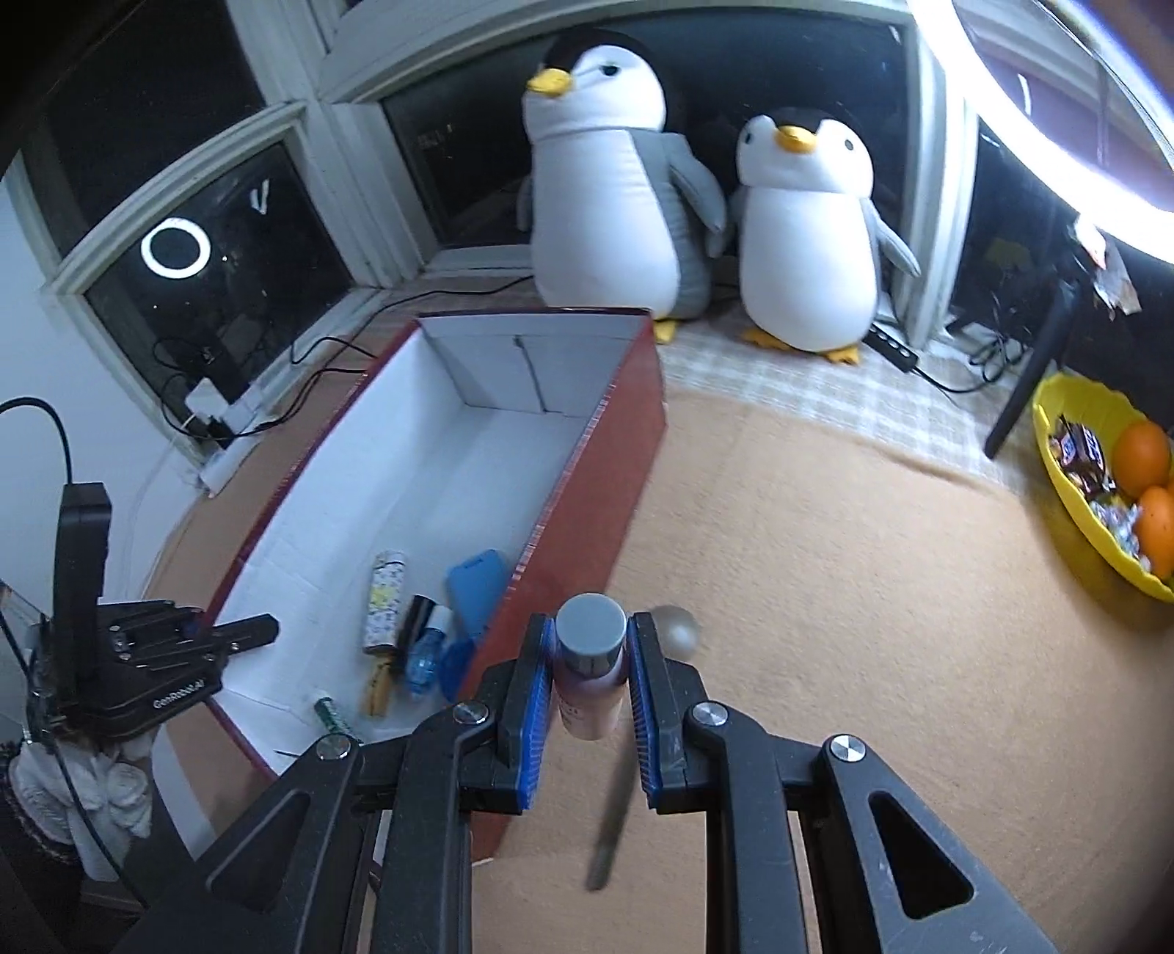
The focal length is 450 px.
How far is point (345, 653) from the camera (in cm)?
27.8
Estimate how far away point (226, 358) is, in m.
0.420
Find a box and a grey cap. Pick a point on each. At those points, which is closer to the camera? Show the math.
Box: at (507, 432), depth ~ 36.2 cm
Grey cap: at (588, 624), depth ~ 10.0 cm
Compare the depths: 10.0 < 36.2
Closer: grey cap
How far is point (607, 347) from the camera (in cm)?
28.5
